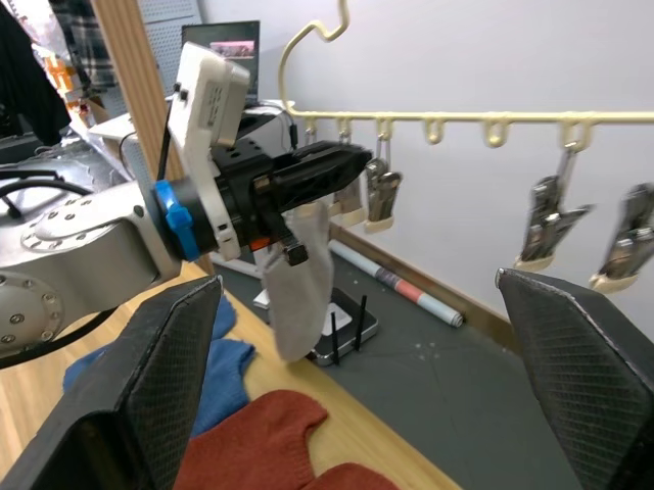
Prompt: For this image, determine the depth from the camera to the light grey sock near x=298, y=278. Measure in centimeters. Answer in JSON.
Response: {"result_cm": 31.5}

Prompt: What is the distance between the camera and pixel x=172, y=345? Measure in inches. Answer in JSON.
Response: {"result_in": 2.8}

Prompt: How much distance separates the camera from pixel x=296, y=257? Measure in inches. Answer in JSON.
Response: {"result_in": 8.9}

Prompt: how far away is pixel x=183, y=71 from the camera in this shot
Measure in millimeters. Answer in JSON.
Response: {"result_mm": 202}

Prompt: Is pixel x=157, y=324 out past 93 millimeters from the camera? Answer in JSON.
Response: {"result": false}

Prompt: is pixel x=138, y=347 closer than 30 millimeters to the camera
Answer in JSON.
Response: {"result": false}

